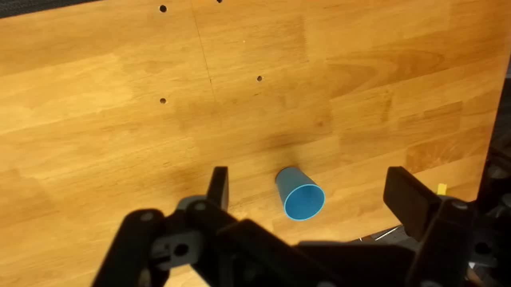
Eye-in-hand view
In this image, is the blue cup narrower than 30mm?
no
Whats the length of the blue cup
I'd say 101mm.
